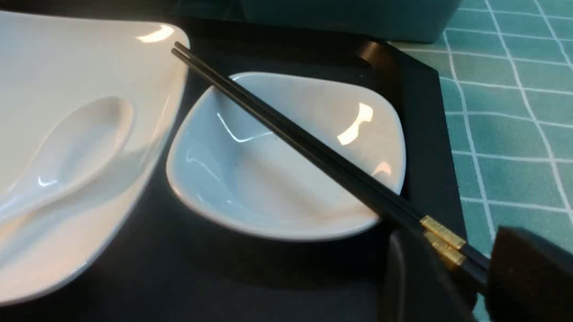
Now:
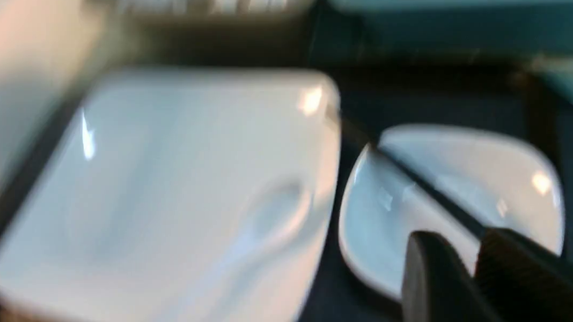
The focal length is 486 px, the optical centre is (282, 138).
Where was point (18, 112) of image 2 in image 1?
out of view
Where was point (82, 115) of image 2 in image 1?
out of view
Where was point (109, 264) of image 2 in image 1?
out of view
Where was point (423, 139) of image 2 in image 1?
[272, 80]
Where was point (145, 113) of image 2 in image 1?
out of view
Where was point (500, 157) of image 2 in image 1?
[347, 99]
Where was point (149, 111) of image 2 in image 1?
out of view
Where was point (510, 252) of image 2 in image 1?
on the gripper
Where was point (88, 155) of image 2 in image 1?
out of view
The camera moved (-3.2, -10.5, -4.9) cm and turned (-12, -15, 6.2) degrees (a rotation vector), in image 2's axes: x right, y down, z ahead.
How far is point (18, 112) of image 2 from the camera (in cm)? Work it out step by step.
Match in image 1: out of view, so can't triangulate
Depth ≈ 44.1 cm
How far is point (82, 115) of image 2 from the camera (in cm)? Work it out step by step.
Match in image 1: out of view, so can't triangulate
Depth ≈ 45.0 cm
